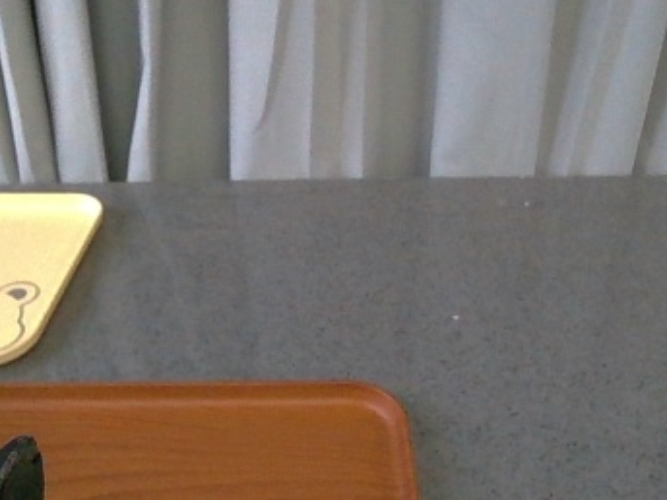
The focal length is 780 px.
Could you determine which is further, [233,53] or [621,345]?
[233,53]

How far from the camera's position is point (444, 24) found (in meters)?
0.644

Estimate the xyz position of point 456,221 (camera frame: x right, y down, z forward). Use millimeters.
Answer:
(102, -23, 654)

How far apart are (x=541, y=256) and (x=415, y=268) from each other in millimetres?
101

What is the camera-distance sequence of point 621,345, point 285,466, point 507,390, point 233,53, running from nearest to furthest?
point 285,466
point 507,390
point 621,345
point 233,53

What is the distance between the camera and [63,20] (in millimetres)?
626

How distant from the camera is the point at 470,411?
45.5 cm

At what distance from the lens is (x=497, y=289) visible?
1.861 feet

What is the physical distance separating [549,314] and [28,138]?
1.546ft

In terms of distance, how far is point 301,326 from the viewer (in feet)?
1.723

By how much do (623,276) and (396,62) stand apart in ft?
0.848

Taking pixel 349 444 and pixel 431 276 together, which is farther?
pixel 431 276

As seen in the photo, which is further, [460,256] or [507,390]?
[460,256]

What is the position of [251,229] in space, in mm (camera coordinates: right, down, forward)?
(-69, -17, 642)

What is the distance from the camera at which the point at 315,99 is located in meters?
0.661

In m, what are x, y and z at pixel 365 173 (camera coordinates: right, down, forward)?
(0.029, -0.070, 0.716)

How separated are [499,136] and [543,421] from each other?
1.015 feet

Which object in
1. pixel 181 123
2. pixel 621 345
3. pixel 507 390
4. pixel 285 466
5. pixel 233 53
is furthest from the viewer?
pixel 181 123

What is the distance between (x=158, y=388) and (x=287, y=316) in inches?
4.51

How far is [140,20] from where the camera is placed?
0.639 meters

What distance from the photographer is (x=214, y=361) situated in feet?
1.619

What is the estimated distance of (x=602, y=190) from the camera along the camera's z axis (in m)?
0.701

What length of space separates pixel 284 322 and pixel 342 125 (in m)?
0.232
